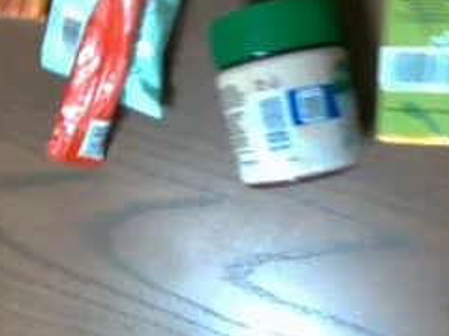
<question>Looking at a transparency of this image from the side where it reads correctly, is the green lid to the right or left? Return JSON.</question>
<answer>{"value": "right"}</answer>
<question>Would the green lid get closer to the centre if the camera's view shifted right? Return JSON.</question>
<answer>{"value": "yes"}</answer>
